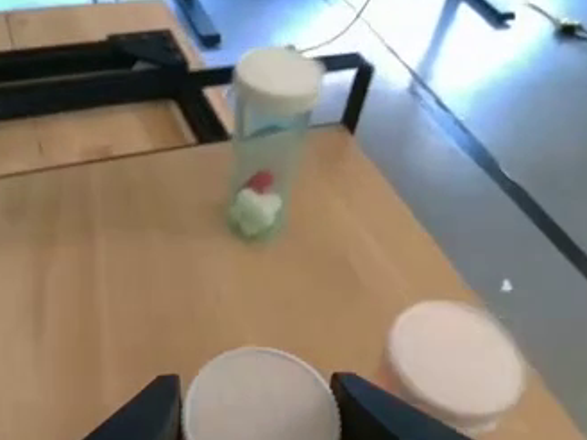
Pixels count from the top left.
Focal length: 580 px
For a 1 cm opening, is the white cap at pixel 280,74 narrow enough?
No
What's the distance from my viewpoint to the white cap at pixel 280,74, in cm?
17.0
